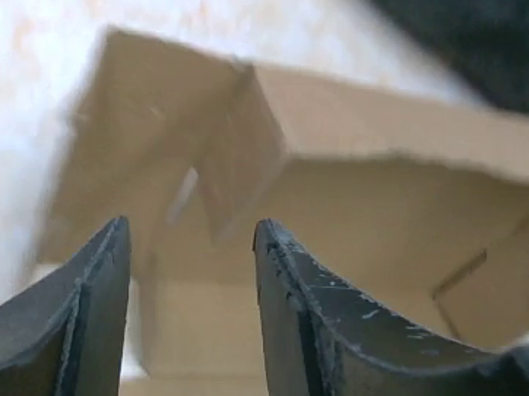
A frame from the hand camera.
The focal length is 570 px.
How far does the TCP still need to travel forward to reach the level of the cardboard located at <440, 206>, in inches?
4.8 inches
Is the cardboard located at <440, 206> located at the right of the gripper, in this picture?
yep
